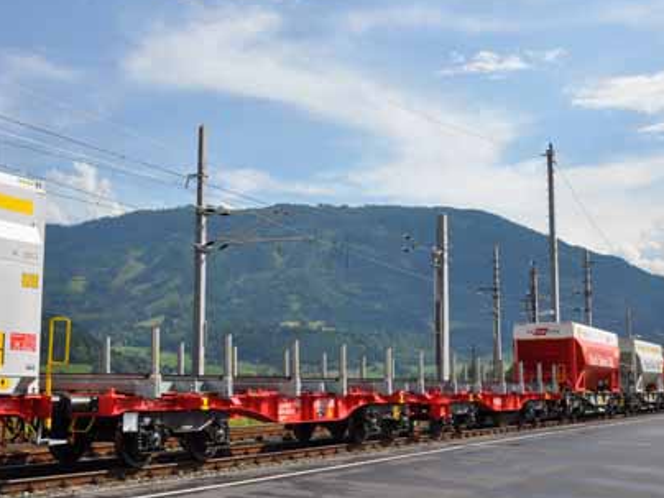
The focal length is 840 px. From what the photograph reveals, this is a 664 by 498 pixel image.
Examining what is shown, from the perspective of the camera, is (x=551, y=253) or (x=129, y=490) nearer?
(x=129, y=490)

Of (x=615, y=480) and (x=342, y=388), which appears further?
(x=342, y=388)

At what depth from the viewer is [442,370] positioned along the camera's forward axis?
34038mm

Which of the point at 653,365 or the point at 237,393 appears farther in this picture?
the point at 653,365

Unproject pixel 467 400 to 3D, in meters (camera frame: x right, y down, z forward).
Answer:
(4.13, 4.64, 25.93)

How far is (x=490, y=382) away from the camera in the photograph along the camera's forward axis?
99.1ft

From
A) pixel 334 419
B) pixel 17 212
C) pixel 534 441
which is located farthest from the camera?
pixel 534 441

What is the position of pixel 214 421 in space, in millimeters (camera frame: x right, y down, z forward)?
(-2206, 3241, 15513)

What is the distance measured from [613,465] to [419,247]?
60.4ft

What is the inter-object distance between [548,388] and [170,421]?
72.3 feet

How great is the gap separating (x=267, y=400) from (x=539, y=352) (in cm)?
2177

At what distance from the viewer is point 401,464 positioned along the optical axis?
16925mm

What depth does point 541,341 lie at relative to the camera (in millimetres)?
36038

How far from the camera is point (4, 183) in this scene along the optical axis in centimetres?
1200

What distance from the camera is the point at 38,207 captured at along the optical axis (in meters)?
12.5

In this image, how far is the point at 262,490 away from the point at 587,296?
55.3 m

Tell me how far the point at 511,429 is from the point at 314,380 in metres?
11.1

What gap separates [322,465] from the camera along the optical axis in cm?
1618

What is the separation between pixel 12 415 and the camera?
38.0ft

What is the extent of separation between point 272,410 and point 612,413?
30.1 metres

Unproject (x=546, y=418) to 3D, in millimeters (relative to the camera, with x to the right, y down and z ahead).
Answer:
(8501, 6746, 33908)

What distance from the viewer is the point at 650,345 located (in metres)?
49.0

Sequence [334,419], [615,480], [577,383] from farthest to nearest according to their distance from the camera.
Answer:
[577,383], [334,419], [615,480]
